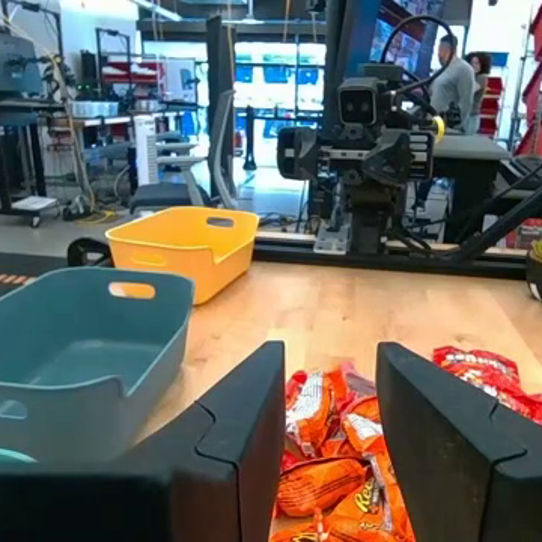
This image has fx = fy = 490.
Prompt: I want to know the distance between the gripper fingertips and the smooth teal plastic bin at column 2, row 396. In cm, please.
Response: 25.3 cm

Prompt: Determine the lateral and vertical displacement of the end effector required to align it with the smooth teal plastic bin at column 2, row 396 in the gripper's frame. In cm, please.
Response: 18.1 cm left, then 10.5 cm down

